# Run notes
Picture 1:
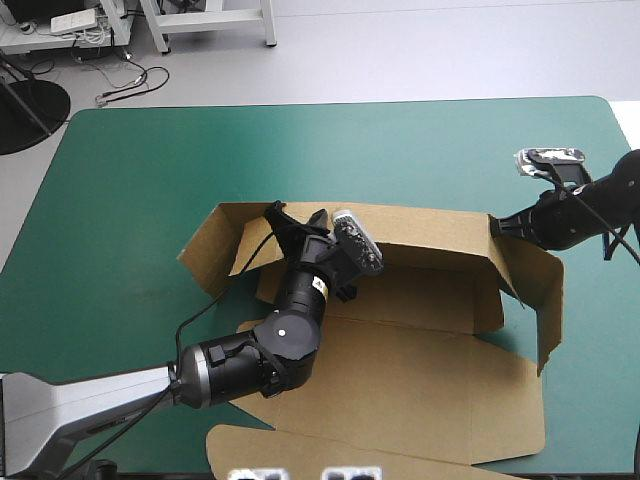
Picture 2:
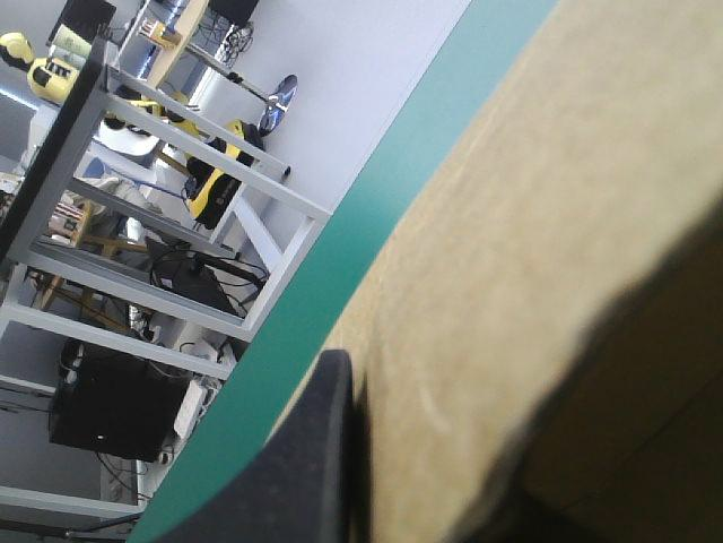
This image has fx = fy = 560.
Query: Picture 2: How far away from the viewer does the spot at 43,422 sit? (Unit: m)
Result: 2.77 meters
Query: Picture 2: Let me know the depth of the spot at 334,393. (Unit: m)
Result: 0.10 meters
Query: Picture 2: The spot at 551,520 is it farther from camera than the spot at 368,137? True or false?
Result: false
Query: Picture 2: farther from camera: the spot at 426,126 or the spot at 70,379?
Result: the spot at 70,379
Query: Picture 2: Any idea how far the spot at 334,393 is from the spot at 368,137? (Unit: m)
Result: 2.61 meters
